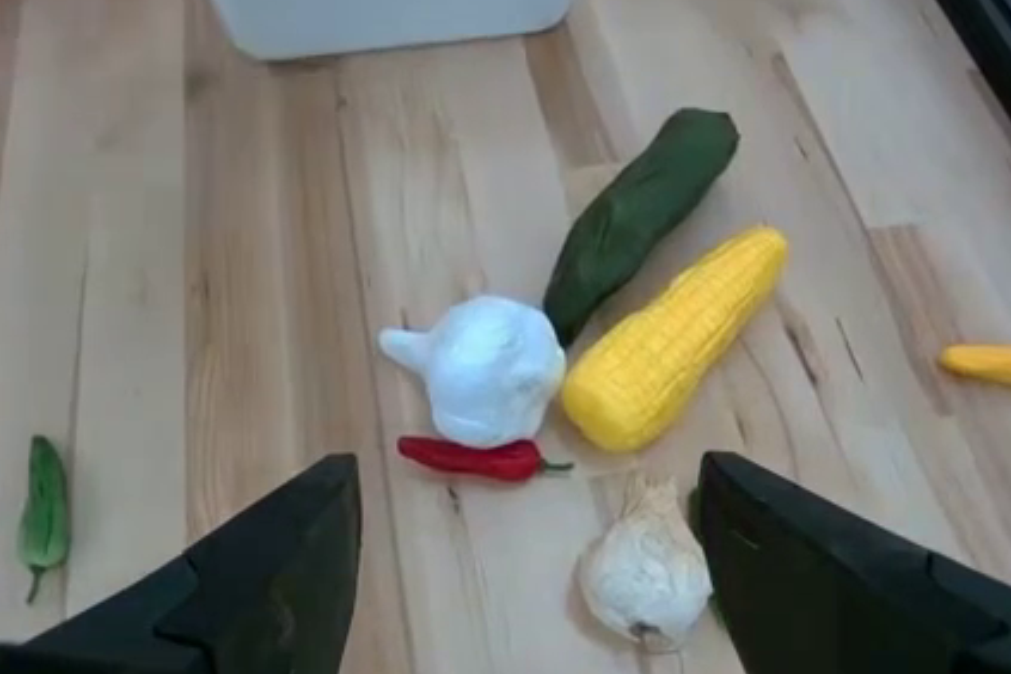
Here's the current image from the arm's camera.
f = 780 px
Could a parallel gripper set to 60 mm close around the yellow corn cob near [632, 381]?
Yes.
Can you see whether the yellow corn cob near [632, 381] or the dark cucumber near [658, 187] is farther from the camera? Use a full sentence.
Of the yellow corn cob near [632, 381] and the dark cucumber near [658, 187], the one with the larger depth is the dark cucumber.
